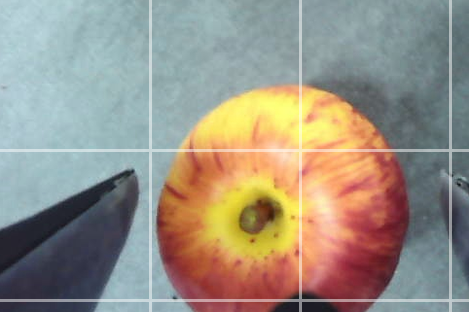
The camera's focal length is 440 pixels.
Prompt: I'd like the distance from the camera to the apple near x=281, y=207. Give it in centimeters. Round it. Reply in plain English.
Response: It's 11cm away.

